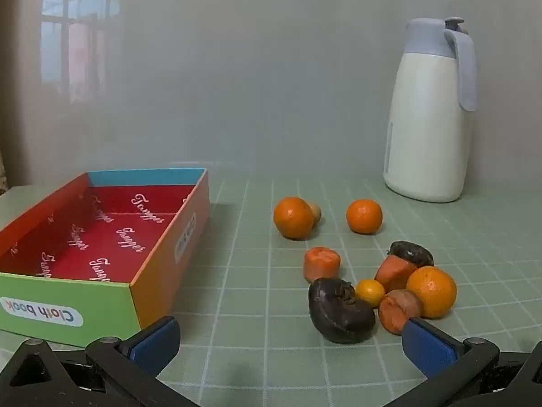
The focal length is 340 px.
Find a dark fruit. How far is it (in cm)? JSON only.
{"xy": [344, 318], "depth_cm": 20.6}
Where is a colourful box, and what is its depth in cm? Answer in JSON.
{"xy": [94, 261], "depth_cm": 28.5}
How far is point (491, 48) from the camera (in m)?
0.462
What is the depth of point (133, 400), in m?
0.066
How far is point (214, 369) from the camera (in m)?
0.191
